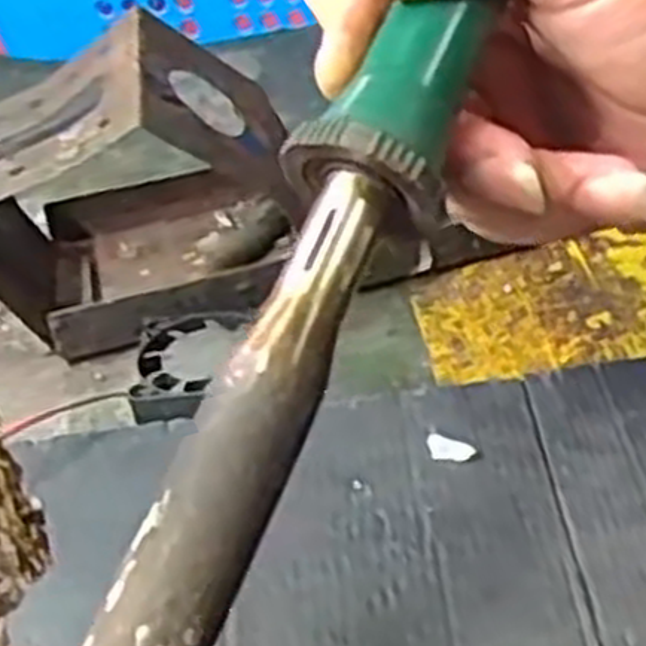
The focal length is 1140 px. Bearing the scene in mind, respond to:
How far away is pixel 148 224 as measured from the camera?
41.7cm

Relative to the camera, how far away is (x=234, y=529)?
0.648ft

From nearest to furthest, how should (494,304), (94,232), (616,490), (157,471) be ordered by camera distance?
1. (616,490)
2. (157,471)
3. (494,304)
4. (94,232)

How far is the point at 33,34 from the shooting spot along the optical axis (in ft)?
2.148

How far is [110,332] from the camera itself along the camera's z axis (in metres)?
0.359

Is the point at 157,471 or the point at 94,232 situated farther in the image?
the point at 94,232

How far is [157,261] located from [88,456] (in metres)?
0.099

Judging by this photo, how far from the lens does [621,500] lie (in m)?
0.274

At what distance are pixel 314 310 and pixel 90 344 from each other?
16.3 centimetres

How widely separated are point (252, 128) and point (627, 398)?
0.142 meters

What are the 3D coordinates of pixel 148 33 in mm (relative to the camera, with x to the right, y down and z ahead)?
(-53, -88, 357)

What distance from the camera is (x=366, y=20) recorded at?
23.4 centimetres

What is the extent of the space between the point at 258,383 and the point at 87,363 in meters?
0.170

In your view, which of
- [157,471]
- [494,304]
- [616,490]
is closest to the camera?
[616,490]

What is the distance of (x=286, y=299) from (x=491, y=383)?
0.405 feet

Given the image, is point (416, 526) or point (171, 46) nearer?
point (416, 526)

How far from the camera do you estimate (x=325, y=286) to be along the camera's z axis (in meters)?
0.216

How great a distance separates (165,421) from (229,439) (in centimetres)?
13.2

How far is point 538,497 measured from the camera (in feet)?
0.918

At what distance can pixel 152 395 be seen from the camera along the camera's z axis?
1.088 ft

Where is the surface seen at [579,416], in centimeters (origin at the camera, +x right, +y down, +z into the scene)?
(6.9, 2.5, 30.2)

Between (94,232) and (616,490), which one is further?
(94,232)

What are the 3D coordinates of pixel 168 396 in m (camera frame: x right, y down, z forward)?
(-0.043, 0.021, 0.329)
